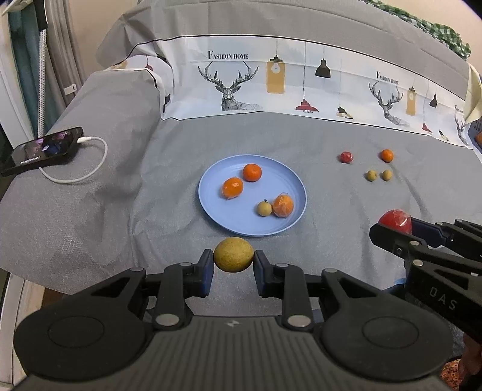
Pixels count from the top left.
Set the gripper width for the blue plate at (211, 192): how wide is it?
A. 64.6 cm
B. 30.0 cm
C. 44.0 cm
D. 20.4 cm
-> D
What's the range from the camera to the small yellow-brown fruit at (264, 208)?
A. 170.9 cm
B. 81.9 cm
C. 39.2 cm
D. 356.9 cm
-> C
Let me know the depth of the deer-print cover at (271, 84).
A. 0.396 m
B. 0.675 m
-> B
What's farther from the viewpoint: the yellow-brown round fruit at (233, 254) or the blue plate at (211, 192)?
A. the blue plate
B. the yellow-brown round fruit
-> A
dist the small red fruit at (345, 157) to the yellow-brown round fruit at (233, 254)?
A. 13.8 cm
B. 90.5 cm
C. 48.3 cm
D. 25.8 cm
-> C
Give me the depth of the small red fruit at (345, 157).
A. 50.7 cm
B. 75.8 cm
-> A
